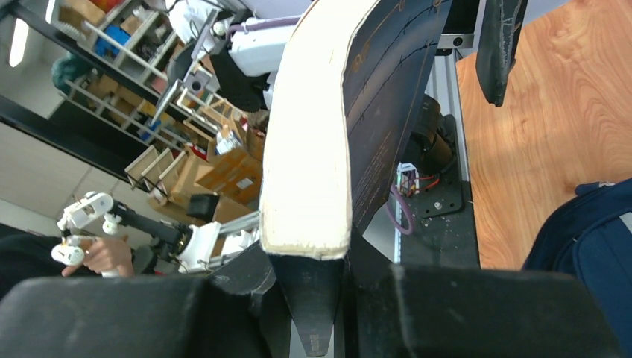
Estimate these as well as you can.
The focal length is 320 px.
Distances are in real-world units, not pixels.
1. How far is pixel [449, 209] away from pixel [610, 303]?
Approximately 227 millimeters
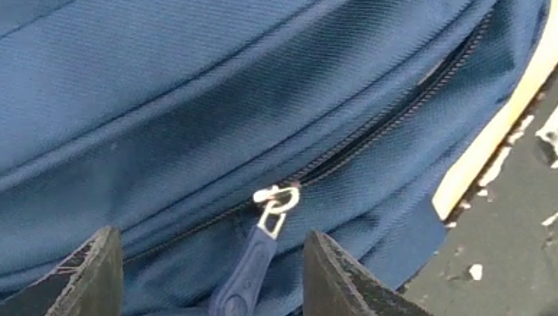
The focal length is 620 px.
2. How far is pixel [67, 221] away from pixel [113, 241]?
Approximately 41 millimeters
